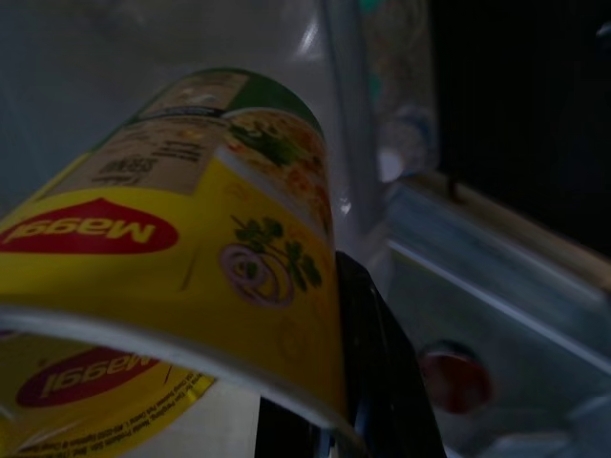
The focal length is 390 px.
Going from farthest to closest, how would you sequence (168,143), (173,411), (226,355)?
1. (173,411)
2. (168,143)
3. (226,355)

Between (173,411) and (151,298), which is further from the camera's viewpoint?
(173,411)

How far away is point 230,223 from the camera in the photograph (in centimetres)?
6.3

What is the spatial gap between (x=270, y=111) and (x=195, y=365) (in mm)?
69

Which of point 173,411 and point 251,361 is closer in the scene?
point 251,361

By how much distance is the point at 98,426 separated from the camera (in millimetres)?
91

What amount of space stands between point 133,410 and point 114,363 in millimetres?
13

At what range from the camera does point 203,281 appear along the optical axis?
0.197 feet

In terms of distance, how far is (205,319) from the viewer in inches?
2.21

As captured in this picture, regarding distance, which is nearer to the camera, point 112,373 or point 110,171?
point 110,171

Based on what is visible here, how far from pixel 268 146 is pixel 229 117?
0.043 feet

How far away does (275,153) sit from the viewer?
0.274 feet

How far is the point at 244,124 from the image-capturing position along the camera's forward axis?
3.45 inches

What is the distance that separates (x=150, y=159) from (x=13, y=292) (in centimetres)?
2.9

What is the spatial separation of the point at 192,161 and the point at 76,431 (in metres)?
0.069

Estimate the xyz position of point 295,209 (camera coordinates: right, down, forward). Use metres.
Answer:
(-0.003, -0.004, 0.074)

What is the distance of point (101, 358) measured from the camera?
94mm

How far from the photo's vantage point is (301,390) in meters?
0.058

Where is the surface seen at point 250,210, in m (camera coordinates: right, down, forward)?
(-0.010, -0.003, 0.065)

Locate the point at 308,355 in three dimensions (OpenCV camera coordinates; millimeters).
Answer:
(0, 20, 62)

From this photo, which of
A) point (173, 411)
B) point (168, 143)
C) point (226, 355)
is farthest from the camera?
point (173, 411)

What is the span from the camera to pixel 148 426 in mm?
98
